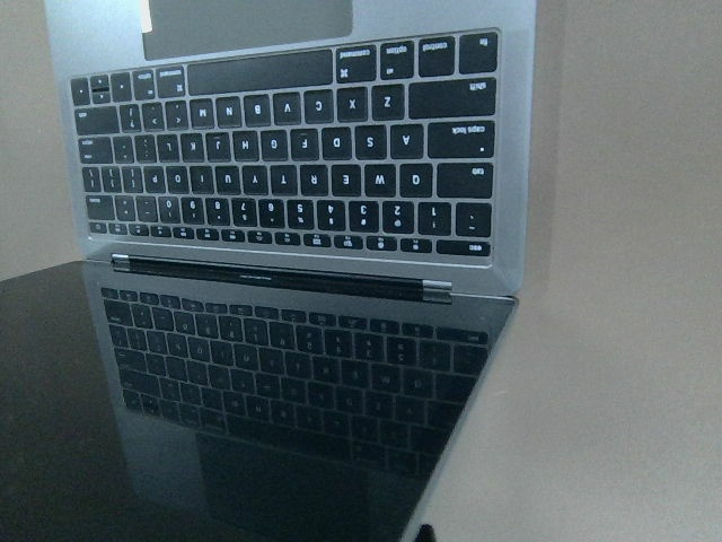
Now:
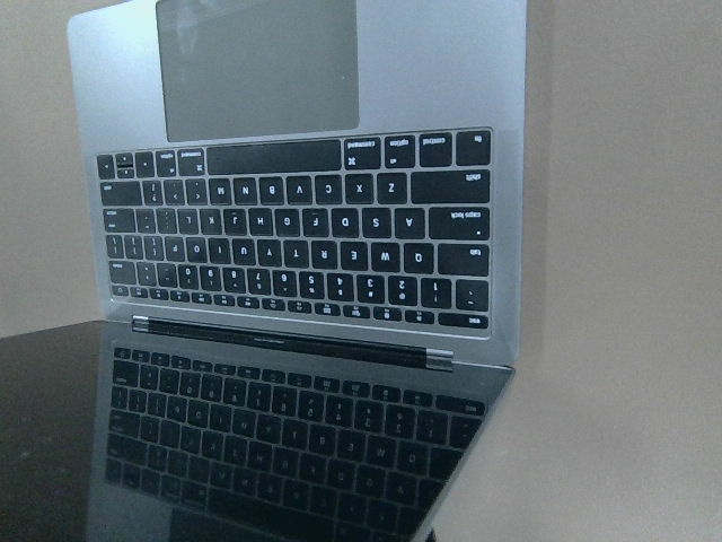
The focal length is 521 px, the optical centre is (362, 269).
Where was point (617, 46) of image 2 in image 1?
out of view
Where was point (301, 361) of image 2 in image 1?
[289, 294]
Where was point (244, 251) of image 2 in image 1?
[228, 179]
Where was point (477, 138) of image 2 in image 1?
[483, 41]
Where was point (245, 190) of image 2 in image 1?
[229, 111]
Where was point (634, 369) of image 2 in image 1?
[647, 297]
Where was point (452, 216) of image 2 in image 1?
[454, 131]
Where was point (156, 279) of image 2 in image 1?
[135, 213]
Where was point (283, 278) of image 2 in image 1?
[270, 208]
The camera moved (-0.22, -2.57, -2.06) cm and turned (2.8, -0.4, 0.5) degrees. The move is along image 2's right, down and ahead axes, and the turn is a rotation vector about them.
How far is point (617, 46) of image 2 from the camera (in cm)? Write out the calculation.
In image 1: out of view, so can't triangulate
Estimated depth ≈ 23.2 cm
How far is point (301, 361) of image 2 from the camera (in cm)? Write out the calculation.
In image 1: (289, 294)
Lens distortion: small
Without the rotation = (289, 294) rotated by (-2.8, 0.4, -0.5) degrees = (293, 320)
Shift in y = 320 − 361 = -41 px
Pixels from centre = 320 − 269 = 51 px
Depth = (focal length × move down − pixels from centre × move ahead) / shift = (521 × (-2.57) − 51 × (-2.06)) / (-41) = (-1338.97 − (-105.06)) / (-41) = -1233.91 / (-41) = 30.1 cm
